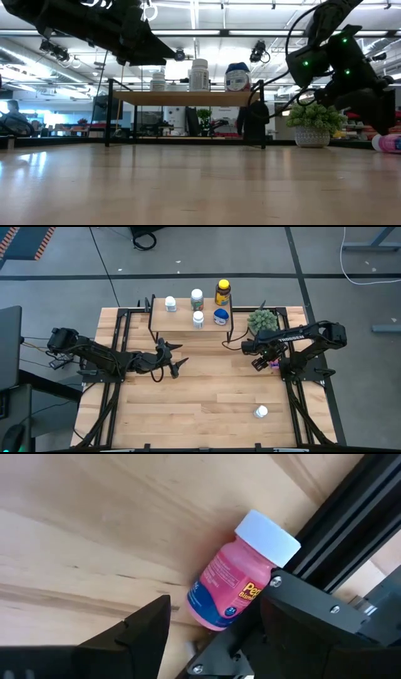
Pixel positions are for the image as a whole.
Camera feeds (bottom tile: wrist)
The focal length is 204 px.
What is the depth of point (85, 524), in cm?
10.8
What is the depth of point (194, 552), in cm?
14.1
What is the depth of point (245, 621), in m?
0.166
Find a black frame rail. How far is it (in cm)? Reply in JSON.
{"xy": [339, 548], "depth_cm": 16.7}
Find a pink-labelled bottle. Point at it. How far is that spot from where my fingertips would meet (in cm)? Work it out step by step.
Where the fingertips would meet: pixel (218, 602), depth ≈ 10.9 cm
Pink-labelled bottle: pixel (239, 572), depth ≈ 12.2 cm
Forward = object depth − fingertip depth = 12.2 − 10.9 = 1.3 cm
Right of the fingertips ≈ 1.4 cm
Down from the fingertips ≈ -1.5 cm
Total distance = √(forward² + right² + down²) = √(1.3² + 1.4² + (-1.5)²) = 2.4 cm
